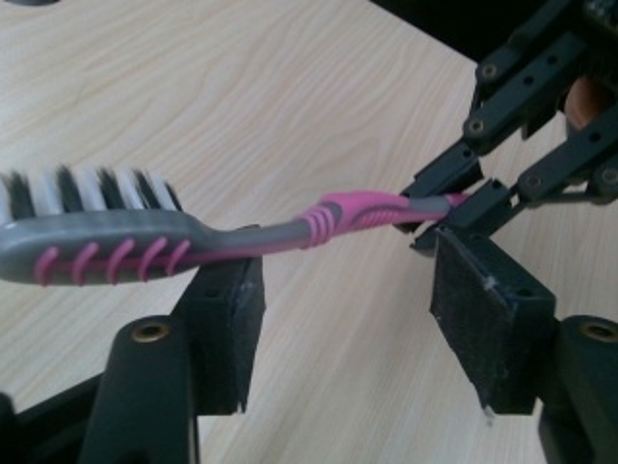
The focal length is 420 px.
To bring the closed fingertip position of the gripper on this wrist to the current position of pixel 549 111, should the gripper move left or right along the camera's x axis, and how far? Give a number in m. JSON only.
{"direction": "right", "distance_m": 0.094}

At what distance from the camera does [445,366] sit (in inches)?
9.04

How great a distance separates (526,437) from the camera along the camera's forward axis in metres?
0.219

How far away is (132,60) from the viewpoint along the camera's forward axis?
11.60 inches

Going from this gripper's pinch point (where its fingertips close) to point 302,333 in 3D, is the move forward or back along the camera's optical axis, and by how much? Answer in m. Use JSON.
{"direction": "forward", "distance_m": 0.104}

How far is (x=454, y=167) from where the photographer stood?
0.524 ft

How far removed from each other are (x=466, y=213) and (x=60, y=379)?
17.8cm

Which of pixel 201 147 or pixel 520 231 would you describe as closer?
pixel 201 147

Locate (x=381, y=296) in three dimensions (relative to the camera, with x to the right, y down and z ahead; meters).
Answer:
(0.042, 0.038, 0.244)

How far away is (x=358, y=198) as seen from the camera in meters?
0.115

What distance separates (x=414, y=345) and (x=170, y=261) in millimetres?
188

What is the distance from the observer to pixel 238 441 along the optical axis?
0.182m

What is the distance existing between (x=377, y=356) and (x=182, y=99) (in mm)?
210

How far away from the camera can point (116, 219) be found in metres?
0.064

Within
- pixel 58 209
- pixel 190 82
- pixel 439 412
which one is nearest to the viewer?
pixel 58 209

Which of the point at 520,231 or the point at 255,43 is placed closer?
the point at 520,231

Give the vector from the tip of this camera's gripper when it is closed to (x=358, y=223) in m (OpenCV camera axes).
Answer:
(0.004, -0.010, 0.000)

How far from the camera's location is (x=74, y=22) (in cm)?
30.0

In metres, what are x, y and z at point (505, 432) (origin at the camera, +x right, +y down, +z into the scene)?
(0.102, 0.105, 0.217)

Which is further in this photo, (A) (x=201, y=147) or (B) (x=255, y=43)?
(B) (x=255, y=43)

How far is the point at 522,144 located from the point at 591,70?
233mm

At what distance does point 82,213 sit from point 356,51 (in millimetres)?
367

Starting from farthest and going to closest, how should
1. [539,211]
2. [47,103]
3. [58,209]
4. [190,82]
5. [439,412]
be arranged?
[539,211] → [190,82] → [47,103] → [439,412] → [58,209]

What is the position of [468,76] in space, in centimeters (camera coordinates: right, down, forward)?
(15.8, -15.5, 41.5)

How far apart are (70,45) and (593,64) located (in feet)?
1.010

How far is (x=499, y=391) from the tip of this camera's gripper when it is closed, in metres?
0.051

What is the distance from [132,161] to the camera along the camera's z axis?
0.248m
